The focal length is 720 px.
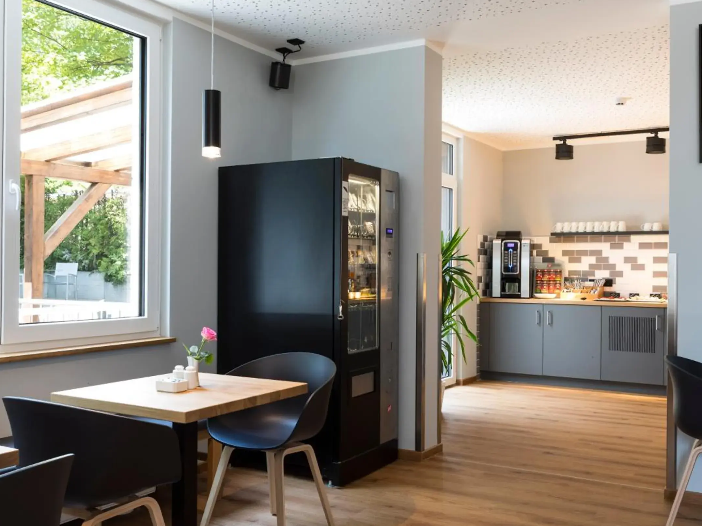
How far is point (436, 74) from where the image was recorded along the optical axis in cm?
506

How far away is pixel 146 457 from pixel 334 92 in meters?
3.38

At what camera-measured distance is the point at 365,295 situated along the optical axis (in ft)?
15.0

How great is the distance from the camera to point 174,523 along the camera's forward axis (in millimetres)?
2928

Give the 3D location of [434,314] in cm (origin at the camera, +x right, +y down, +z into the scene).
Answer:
(60, 37, 508)

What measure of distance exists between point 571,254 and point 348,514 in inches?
228

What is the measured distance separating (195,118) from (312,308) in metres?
1.41

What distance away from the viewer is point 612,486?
4267 millimetres

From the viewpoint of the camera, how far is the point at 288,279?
4.48 m

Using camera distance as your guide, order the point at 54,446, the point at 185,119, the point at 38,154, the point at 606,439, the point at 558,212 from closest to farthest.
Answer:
the point at 54,446 → the point at 38,154 → the point at 185,119 → the point at 606,439 → the point at 558,212

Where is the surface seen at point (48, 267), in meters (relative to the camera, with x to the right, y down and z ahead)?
(-1.58, 0.02, 3.80)

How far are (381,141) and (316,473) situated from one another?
8.19 ft

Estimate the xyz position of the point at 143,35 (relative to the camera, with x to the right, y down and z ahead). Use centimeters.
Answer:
(-124, -136, 431)

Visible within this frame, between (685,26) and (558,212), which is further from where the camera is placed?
(558,212)

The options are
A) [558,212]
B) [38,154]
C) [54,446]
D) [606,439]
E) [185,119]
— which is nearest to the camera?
[54,446]

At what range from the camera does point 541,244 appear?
349 inches

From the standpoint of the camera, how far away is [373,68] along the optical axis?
507 centimetres

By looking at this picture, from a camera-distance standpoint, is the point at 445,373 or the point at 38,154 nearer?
the point at 38,154

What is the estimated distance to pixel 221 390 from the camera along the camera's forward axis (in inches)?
119

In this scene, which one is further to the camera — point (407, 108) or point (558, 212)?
point (558, 212)

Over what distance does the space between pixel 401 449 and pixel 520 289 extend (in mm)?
4088

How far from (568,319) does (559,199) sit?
1659 mm

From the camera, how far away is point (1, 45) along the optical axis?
352 centimetres
